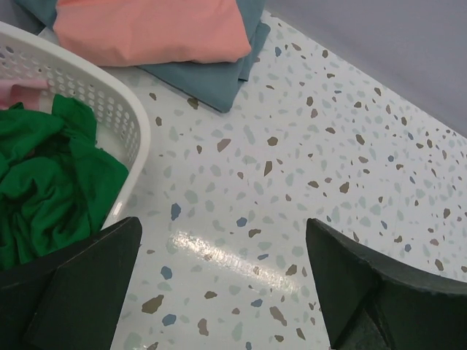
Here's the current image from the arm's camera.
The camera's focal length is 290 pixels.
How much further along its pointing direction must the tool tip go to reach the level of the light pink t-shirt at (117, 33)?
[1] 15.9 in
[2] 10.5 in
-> [2] 10.5 in
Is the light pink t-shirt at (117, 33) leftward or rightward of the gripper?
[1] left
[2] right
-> [1] left
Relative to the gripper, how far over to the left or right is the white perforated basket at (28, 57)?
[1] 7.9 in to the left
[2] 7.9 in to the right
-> [1] 7.9 in to the left
